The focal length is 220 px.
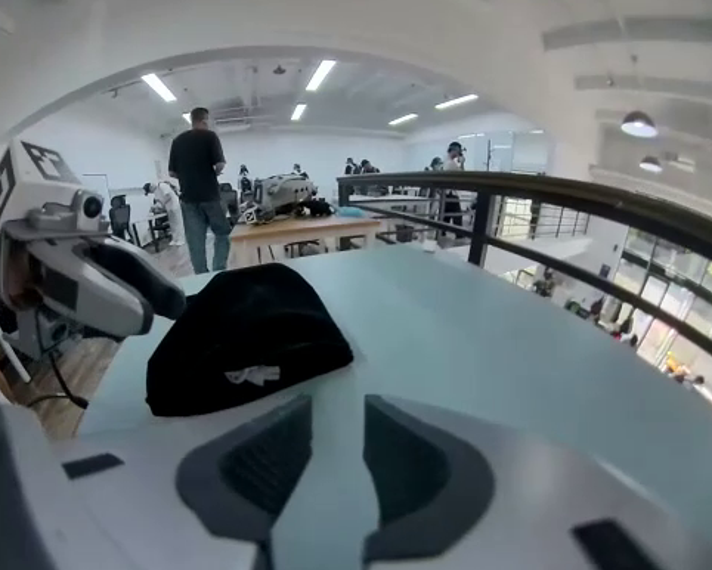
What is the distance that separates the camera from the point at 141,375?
216mm

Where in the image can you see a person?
(198,183)

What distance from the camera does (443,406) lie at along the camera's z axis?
217mm

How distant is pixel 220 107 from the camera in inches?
165.73

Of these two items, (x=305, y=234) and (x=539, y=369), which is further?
(x=305, y=234)

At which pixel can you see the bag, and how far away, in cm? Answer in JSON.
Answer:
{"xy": [248, 335], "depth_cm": 24.0}

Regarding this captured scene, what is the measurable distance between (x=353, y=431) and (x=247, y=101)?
6893mm

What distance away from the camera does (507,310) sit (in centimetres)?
38.7

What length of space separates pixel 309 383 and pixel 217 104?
6.824 metres

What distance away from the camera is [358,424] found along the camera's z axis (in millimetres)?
200

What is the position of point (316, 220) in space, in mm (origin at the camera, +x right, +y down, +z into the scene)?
(-228, -380, 1273)

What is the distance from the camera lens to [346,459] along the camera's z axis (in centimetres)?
16.7

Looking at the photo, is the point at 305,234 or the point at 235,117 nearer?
the point at 305,234

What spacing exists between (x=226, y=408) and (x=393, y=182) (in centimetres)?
134.6

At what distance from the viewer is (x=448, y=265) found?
594mm

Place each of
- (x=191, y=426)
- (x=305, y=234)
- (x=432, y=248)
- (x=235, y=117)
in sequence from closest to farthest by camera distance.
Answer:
(x=191, y=426) → (x=432, y=248) → (x=305, y=234) → (x=235, y=117)

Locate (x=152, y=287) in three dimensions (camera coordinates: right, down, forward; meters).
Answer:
(-0.160, 0.002, 0.137)

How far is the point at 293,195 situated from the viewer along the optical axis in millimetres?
1465

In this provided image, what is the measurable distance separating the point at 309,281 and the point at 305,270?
0.214ft
